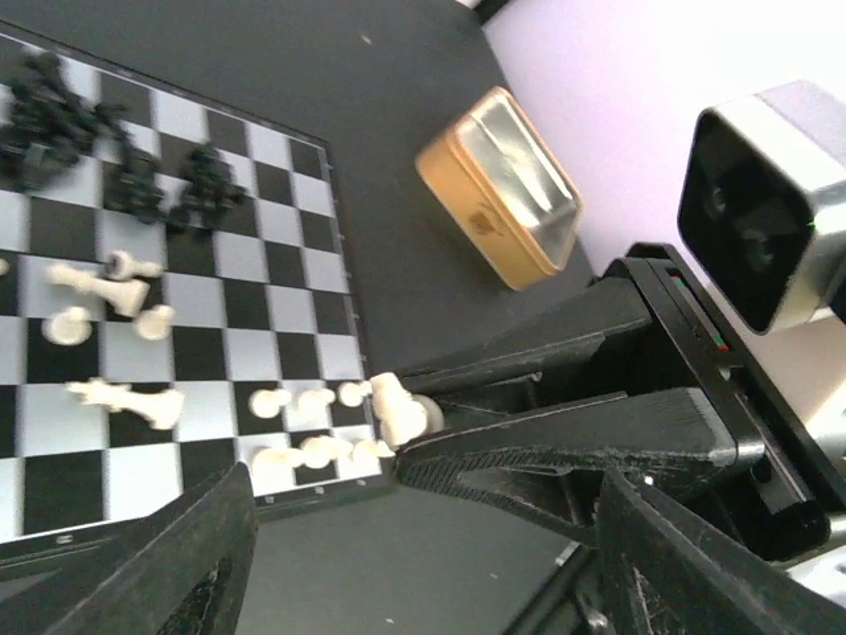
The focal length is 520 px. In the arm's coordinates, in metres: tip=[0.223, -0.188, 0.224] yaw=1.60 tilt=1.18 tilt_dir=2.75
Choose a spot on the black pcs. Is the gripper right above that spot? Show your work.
Black pcs: at (79, 126)
Going straight down, the gripper lands at: (103, 575)
Error right in the picture ≈ -0.081 m
Error up in the picture ≈ 0.208 m
Picture right, in the arm's axes = (cos(yaw), sin(yaw)) = (cos(1.60), sin(1.60)) = (-0.029, 1.000)
Picture up, in the arm's axes = (-sin(yaw), cos(yaw)) = (-1.000, -0.029)
Move = error right × picture right + error up × picture up = -0.081 × (-0.029, 1.000) + 0.208 × (-1.000, -0.029) = (-0.206, -0.087) m
New position = tip + move = (0.223, -0.188) + (-0.206, -0.087) = (0.017, -0.275) m
Length of the move = √((-0.206)² + (-0.087)²) = 0.224 m
Lined up (within 0.02 m)? 0.224 ≥ 0.02, so no
